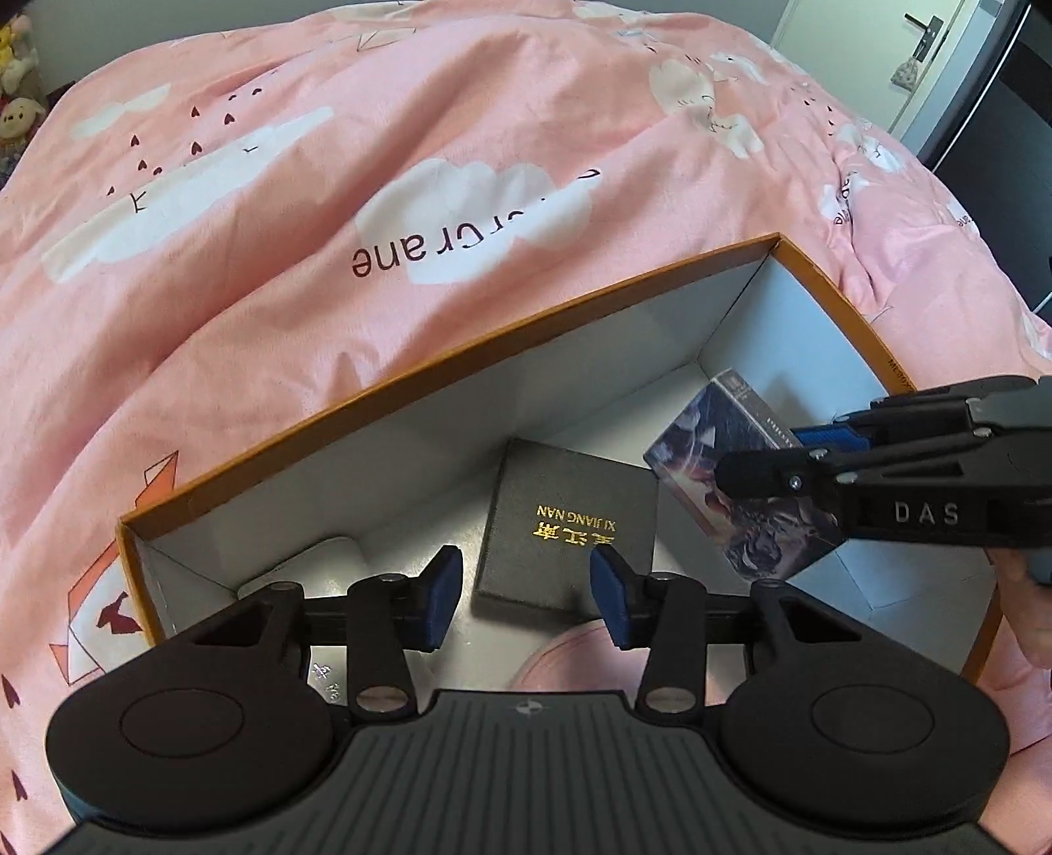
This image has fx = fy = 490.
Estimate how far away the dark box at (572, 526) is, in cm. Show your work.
Actual size ≈ 5.8 cm
Endpoints: (554, 609), (589, 455)
Size in the image = √((589 - 554)² + (609 - 455)²) = 158 px
Depth = focal length · actual size / size in the image = 490 · 5.8 / 158 = 18.0 cm
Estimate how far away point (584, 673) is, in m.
0.14
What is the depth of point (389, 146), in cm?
22.0
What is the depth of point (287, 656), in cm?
6.9
